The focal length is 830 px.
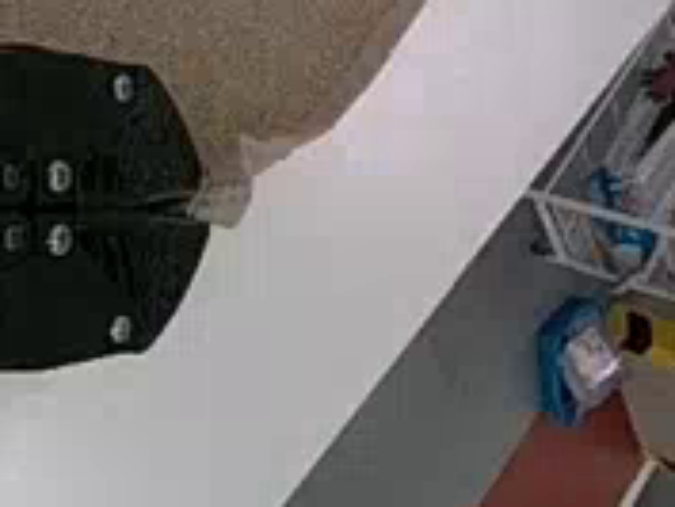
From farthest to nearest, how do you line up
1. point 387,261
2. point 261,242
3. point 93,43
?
point 387,261 > point 261,242 > point 93,43

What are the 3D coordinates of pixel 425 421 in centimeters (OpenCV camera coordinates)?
(20.7, 38.3, 191.8)

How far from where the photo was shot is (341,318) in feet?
1.446

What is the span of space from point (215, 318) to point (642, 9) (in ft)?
1.276

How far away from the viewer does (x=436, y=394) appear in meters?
1.923

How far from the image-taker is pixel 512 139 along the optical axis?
50.2cm

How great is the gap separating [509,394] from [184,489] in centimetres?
184.7

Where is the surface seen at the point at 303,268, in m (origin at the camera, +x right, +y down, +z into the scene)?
(-0.015, 0.007, 0.414)

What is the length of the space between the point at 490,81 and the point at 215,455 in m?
0.250

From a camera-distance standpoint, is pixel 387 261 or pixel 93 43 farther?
pixel 387 261

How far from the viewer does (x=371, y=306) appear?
0.454 m

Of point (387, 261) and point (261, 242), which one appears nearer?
point (261, 242)

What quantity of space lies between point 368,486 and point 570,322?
689mm

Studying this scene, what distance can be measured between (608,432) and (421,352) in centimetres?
113.9

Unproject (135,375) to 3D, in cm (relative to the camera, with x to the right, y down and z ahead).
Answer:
(-8.1, 5.0, 36.7)

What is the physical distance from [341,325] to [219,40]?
0.171 meters

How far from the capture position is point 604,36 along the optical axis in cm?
54.3

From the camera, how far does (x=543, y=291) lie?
2.130 m

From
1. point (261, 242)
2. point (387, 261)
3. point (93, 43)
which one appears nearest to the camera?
point (93, 43)

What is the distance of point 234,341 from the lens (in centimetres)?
39.7

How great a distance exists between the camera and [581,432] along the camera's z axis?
2.497 meters

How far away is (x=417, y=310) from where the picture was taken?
0.481 meters
